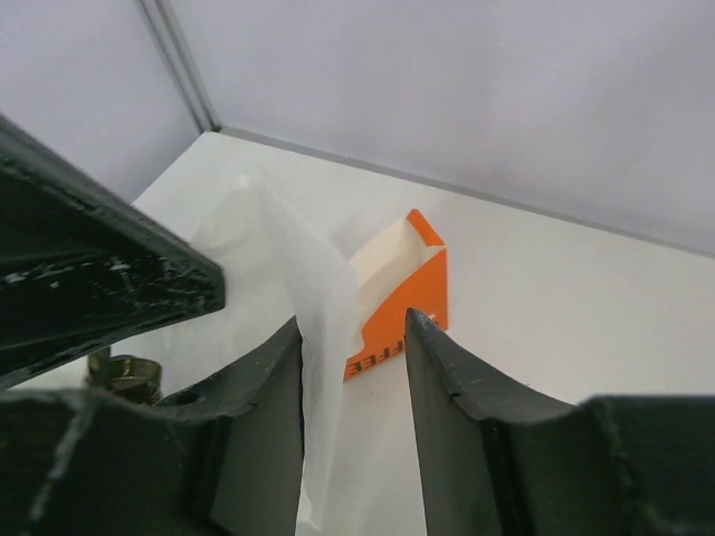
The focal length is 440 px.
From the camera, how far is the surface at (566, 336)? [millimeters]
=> Close to 441 millimeters.
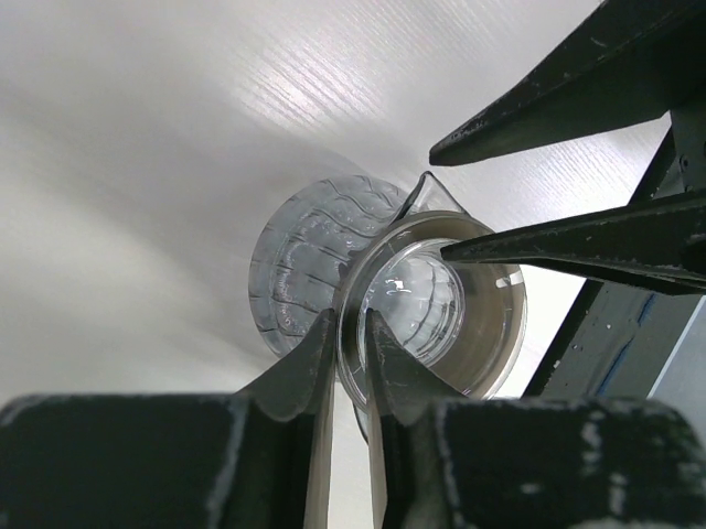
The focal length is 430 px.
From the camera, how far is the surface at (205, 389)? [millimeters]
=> Close to 227 millimeters.
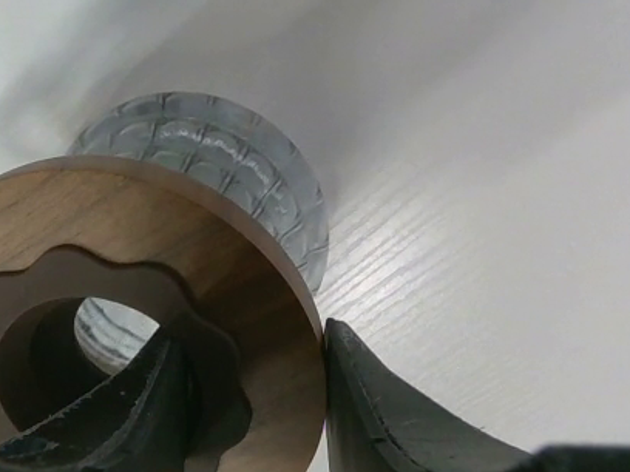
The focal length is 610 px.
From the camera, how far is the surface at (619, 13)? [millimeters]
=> Close to 229 millimeters.
